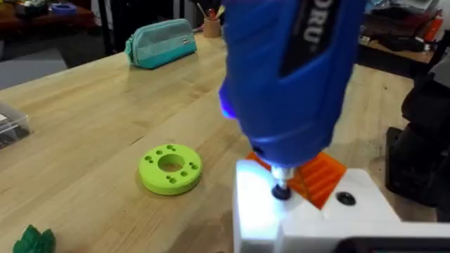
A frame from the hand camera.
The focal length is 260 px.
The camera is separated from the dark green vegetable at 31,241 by 10.0 inches.
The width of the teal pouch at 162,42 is 3.9 inches.
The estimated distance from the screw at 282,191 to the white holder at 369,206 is 1.1 inches.
